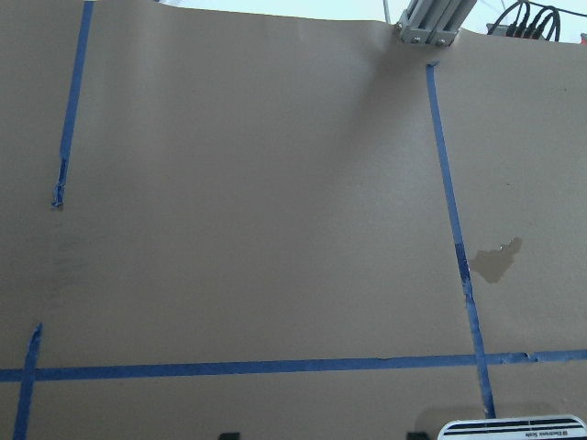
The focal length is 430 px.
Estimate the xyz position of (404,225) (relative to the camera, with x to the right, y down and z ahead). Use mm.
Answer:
(116, 3, 445)

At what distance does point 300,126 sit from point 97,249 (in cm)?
24.0

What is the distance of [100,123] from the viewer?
1.421ft

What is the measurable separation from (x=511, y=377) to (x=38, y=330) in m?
0.431

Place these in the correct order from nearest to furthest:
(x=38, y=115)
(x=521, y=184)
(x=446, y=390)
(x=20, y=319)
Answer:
1. (x=20, y=319)
2. (x=446, y=390)
3. (x=38, y=115)
4. (x=521, y=184)

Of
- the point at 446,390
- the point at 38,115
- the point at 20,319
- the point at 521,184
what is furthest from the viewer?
the point at 521,184

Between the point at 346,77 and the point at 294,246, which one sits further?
the point at 346,77

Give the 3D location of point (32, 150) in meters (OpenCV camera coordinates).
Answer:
(-0.253, -0.070, 0.413)

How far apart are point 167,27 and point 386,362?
1.405 ft

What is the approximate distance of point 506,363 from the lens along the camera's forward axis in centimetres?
41.1

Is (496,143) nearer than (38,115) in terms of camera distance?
No

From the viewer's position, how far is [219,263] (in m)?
0.403

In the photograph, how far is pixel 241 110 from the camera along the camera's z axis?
46.2cm

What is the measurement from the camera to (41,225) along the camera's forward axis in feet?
1.279

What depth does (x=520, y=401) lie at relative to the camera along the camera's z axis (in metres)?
0.400

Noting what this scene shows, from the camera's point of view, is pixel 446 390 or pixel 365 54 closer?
pixel 446 390

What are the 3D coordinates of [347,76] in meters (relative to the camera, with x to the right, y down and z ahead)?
(0.062, -0.170, 0.497)

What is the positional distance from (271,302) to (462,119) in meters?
0.312

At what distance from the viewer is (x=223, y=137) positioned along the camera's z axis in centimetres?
44.8

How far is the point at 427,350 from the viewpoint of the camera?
1.326 ft

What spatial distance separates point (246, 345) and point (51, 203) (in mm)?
224

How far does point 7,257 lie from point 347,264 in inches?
12.18

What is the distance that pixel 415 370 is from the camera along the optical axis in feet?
1.298
